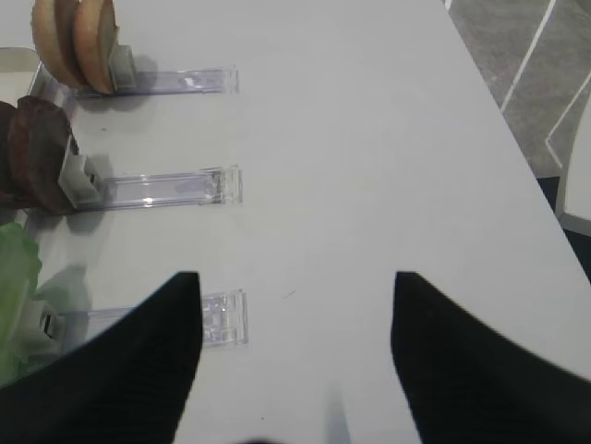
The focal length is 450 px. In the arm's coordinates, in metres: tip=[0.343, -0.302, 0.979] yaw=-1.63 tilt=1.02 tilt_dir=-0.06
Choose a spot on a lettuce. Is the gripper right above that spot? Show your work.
Lettuce: pixel (17, 278)
Going straight down, the gripper lands at: (294, 443)
Gap right in the image ≈ -0.170 m
Gap up in the image ≈ 0.080 m
Image right, in the arm's axes = (cos(yaw), sin(yaw)) = (cos(-1.63), sin(-1.63)) = (-0.059, -0.998)
Image up, in the arm's axes = (-sin(yaw), cos(yaw)) = (0.998, -0.059)
Move = gap right · image right + gap up · image up = -0.170 · (-0.059, -0.998) + 0.080 · (0.998, -0.059) = (0.090, 0.165) m
Goal = tip + move = (0.343, -0.302) + (0.090, 0.165) = (0.433, -0.137) m
Length of the move = √(0.090² + 0.165²) = 0.188 m
Lined up (within 0.02 m)? 0.188 ≥ 0.02, so no
